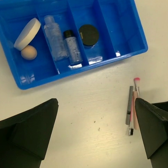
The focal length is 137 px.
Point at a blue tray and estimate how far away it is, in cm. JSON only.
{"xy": [141, 46], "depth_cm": 39.0}
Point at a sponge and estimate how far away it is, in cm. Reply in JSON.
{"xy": [29, 52], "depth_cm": 33.3}
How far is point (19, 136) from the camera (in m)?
0.080
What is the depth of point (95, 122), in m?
0.426
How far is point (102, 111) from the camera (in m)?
0.432
